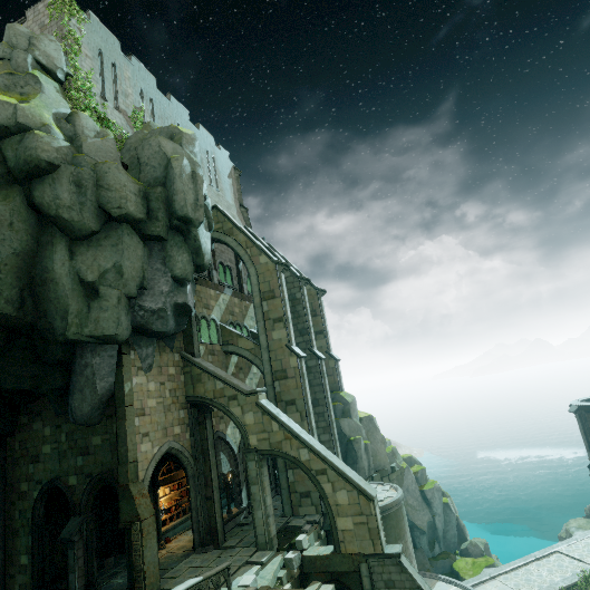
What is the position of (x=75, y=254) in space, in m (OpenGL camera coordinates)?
(-9.65, 1.71, -16.53)

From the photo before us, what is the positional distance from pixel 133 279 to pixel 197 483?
11.1 meters

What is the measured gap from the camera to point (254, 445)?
1797cm

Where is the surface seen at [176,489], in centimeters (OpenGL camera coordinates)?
(-733, -1216, -2215)

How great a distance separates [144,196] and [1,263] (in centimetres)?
647

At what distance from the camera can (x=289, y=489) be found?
20972 mm

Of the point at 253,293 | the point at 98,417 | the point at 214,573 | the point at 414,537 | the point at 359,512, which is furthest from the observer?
the point at 414,537

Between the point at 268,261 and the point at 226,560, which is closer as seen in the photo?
the point at 226,560

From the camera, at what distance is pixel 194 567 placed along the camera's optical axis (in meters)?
16.2

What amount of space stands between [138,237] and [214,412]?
36.5 feet

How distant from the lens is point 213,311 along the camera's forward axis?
24.9 metres

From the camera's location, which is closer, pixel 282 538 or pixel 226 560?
pixel 226 560

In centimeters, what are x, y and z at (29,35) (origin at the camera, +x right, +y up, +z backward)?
(-1317, 1289, -1942)

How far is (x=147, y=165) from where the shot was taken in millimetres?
19844

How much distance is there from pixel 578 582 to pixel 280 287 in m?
27.3

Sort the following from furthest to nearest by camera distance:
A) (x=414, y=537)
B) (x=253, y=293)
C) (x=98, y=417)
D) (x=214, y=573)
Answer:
(x=414, y=537), (x=253, y=293), (x=98, y=417), (x=214, y=573)

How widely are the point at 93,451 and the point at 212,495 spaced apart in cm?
627

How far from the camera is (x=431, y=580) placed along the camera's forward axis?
24.8m

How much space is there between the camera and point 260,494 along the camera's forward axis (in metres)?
17.2

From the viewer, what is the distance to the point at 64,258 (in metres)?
16.2

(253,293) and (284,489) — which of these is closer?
(284,489)

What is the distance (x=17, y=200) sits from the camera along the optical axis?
1584 cm

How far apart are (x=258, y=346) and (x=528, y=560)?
84.2 ft
